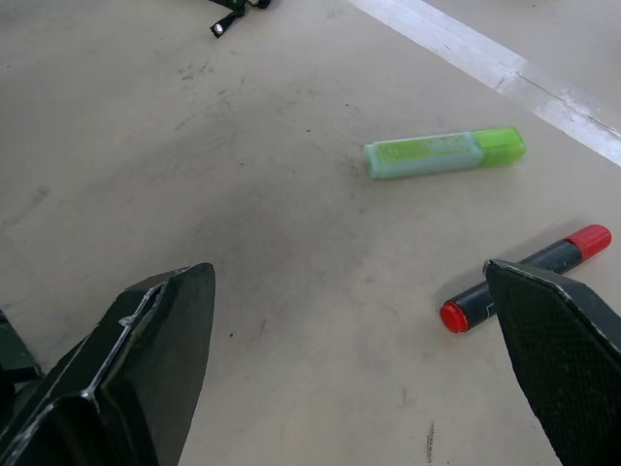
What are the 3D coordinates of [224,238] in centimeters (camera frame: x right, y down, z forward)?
(-4.4, 0.3, 20.9)

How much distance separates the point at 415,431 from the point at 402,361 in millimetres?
30

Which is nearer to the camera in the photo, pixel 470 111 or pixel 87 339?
pixel 87 339

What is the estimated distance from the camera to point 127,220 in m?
0.215

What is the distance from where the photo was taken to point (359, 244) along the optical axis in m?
0.208

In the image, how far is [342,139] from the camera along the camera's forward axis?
24.0 centimetres

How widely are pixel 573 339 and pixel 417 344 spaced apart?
0.122 metres

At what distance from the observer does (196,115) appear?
25.3 cm

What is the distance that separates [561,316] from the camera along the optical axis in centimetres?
7.0

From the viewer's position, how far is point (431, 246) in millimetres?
207

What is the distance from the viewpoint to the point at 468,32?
0.292 m

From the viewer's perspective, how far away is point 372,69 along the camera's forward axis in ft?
0.887

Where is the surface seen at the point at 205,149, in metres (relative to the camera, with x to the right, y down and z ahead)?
(-0.063, -0.051, 0.238)

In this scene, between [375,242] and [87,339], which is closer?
[87,339]

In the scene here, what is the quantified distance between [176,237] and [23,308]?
0.083m

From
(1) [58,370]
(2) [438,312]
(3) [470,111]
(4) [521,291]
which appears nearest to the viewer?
(1) [58,370]

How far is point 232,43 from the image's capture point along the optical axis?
0.938ft

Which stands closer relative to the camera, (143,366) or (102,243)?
(143,366)

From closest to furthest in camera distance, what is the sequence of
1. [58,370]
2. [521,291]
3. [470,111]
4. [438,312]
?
1. [58,370]
2. [521,291]
3. [438,312]
4. [470,111]

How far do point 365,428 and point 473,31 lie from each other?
0.954 feet

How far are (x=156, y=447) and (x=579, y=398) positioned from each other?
0.238 ft

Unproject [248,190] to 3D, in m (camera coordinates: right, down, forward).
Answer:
(-0.033, -0.024, 0.224)

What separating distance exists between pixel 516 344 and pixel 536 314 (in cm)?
1.2
